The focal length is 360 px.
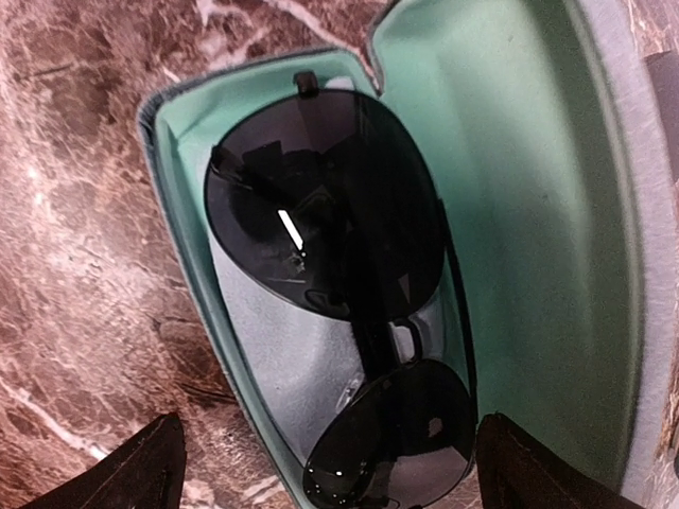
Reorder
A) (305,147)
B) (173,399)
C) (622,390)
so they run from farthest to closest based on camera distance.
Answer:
(173,399), (305,147), (622,390)

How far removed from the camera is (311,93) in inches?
3.33

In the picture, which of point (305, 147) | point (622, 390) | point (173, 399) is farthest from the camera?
point (173, 399)

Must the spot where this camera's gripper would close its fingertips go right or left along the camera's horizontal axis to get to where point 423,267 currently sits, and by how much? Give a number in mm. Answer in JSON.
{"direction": "right", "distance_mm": 23}

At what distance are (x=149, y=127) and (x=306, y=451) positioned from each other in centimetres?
10.8

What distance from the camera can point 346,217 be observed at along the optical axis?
0.085m

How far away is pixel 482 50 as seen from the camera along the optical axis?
0.232 feet

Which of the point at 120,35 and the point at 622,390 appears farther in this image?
the point at 120,35

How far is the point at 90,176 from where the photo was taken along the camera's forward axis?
0.095m

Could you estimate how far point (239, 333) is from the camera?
10.1 cm

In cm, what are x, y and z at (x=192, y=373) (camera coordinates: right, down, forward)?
(-4.4, 3.8, 10.7)

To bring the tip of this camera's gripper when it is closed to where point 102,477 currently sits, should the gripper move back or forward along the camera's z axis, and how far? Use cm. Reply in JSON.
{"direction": "back", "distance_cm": 3.6}

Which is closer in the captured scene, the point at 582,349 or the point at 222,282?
the point at 582,349

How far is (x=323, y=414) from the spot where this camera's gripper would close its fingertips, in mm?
13

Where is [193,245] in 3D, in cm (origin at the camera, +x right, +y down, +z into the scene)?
(-3.7, -0.3, 9.5)

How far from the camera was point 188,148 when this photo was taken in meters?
0.099

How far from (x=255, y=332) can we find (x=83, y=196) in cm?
6.9

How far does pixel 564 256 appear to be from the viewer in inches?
2.63

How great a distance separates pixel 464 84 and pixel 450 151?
0.061 ft

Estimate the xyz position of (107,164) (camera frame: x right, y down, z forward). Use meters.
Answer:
(-0.069, -0.028, 0.097)

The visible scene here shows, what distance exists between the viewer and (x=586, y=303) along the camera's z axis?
0.199 ft

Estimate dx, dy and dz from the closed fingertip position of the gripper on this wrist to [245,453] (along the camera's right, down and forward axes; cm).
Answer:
(-3.0, 1.8, 1.9)

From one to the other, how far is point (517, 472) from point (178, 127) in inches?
5.14

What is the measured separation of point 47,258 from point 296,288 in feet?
0.276

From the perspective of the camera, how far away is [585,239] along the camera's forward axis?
0.194ft

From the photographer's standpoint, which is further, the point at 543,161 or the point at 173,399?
the point at 173,399
